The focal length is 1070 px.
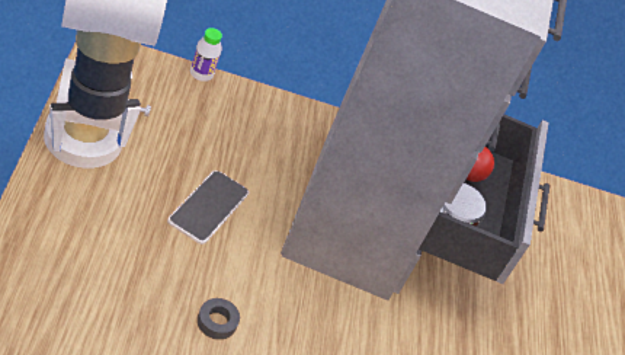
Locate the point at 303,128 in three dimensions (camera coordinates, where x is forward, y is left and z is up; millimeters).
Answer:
(1959, 17, 89)

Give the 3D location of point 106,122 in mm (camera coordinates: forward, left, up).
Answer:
(1691, 322, 86)

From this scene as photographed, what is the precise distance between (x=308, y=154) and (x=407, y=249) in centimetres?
33.8

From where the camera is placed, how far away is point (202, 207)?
1.753 m

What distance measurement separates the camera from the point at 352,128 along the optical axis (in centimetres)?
152.5

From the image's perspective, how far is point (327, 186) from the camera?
1614mm

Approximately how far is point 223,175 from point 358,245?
0.281 metres

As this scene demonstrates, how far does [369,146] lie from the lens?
60.56 inches

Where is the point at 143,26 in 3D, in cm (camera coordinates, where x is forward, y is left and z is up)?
(118.5, 18.7, 16.6)

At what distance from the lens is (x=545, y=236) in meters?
1.957

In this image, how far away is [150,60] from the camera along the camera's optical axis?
6.432 ft

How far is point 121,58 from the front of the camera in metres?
1.232

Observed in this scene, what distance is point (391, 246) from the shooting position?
166.2cm

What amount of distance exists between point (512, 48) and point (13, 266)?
2.566 ft

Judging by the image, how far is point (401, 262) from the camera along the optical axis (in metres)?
1.679
